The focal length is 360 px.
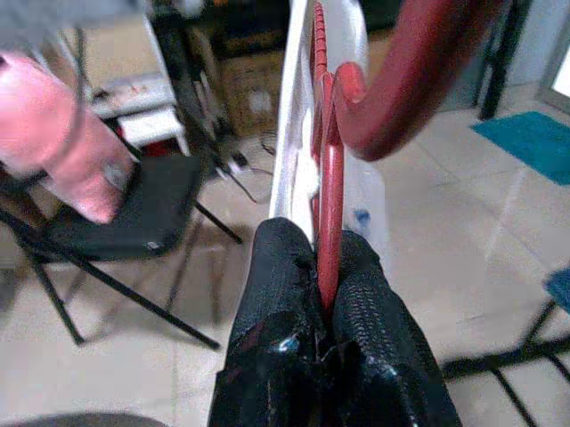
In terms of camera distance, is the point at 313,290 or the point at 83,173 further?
the point at 83,173

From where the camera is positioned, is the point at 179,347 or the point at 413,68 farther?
the point at 179,347

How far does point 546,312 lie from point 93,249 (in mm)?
979

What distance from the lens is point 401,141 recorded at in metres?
0.067

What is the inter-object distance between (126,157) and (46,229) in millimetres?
253

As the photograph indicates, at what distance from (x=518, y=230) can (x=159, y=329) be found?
3.704ft

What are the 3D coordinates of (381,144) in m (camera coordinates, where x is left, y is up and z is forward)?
(-0.018, 0.012, 0.066)

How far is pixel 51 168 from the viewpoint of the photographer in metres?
0.781

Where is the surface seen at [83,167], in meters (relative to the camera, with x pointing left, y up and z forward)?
(0.458, 0.092, 0.815)

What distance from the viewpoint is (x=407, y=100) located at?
6.4cm

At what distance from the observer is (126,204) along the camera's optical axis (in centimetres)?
88.5

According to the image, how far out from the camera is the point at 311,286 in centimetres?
6.7

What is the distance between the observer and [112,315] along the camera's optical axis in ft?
3.514

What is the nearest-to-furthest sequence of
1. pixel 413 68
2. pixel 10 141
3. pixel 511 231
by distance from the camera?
pixel 413 68
pixel 10 141
pixel 511 231

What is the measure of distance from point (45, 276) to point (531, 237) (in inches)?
53.58

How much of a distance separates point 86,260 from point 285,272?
862 mm

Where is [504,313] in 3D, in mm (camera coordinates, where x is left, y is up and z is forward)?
(-560, -270, 913)

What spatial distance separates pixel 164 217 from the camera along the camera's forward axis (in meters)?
0.846

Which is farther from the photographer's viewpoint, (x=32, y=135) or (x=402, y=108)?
(x=32, y=135)

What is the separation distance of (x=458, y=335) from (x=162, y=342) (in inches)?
30.12

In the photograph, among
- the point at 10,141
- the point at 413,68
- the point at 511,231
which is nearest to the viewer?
the point at 413,68

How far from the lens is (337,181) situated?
7.8cm

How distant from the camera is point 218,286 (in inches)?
44.00
